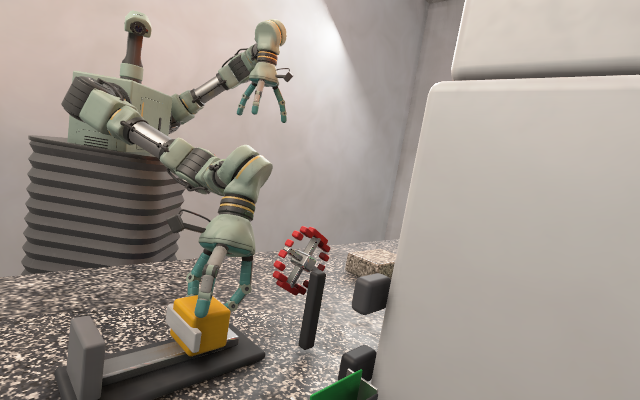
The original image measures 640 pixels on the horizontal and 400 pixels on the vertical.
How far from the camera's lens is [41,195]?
1.004 m

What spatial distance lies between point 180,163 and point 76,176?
398 millimetres

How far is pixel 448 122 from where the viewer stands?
41.3 centimetres

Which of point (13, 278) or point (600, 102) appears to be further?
point (13, 278)

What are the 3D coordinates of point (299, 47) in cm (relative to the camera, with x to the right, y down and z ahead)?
(-15.9, -118.6, 272.7)

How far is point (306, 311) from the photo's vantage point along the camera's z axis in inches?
22.97

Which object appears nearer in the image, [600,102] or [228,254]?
[600,102]

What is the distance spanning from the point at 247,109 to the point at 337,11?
1.206m

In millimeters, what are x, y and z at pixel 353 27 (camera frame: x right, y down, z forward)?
(295, -1519, 3088)

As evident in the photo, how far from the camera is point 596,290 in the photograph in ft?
1.027

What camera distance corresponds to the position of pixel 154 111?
1.133 metres

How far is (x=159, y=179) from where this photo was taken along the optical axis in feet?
3.423

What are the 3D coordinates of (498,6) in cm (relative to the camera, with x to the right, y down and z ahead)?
(20.4, -22.1, 40.1)

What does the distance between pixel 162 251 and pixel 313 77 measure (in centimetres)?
214.1

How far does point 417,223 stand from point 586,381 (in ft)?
0.710

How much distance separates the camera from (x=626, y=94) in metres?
0.303

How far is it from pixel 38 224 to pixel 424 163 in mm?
1111

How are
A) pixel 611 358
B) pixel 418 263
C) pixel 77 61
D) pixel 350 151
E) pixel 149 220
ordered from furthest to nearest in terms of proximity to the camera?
pixel 350 151 > pixel 77 61 > pixel 149 220 > pixel 418 263 > pixel 611 358

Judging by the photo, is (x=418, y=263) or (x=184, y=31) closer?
(x=418, y=263)

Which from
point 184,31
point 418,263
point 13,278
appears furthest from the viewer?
point 184,31

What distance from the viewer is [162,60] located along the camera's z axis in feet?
6.760

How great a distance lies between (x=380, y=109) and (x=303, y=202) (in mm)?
1315

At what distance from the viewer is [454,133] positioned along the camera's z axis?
1.337 ft
